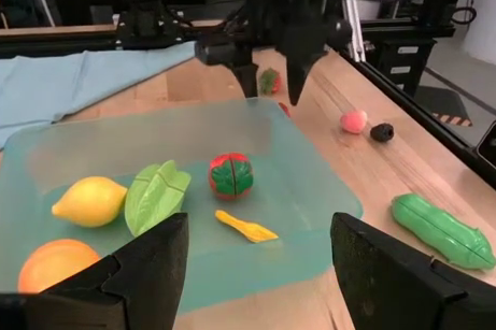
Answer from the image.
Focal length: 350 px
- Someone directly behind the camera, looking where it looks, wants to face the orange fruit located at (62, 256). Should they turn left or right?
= left
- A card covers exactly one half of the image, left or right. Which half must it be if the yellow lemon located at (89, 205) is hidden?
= left
